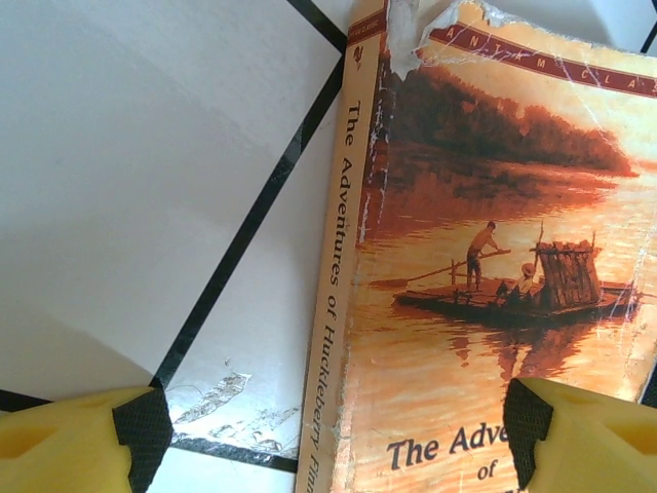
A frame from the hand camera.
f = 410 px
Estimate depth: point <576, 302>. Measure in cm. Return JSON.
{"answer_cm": 11.8}
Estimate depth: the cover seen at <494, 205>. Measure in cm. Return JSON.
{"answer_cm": 9.8}
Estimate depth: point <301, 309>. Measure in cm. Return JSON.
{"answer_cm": 10.0}
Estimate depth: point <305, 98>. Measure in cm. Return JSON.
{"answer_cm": 8.9}
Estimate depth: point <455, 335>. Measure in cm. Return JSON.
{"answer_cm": 10.2}
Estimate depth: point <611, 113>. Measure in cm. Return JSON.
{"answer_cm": 10.5}
